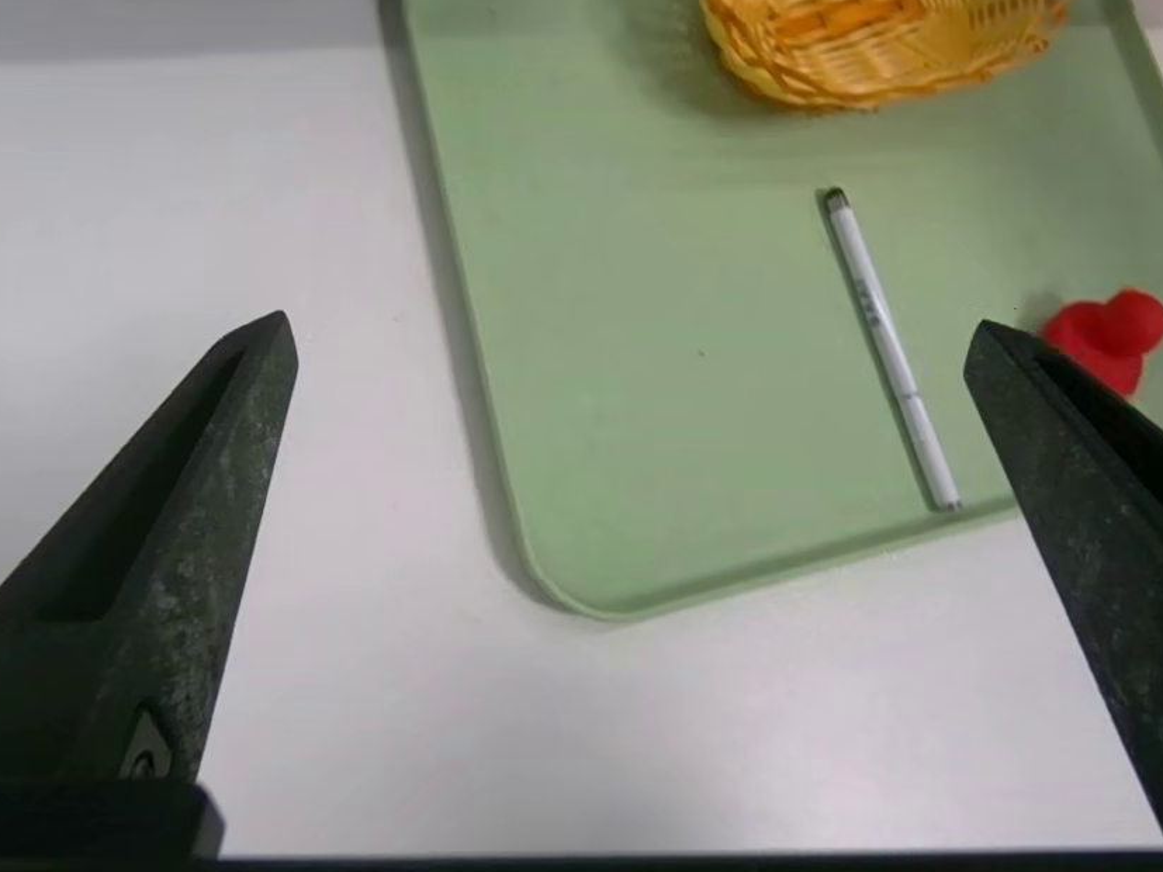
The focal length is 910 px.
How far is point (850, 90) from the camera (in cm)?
34.6
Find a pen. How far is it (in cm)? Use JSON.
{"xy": [888, 345], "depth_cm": 36.4}
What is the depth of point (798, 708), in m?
0.32
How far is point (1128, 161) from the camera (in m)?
0.45
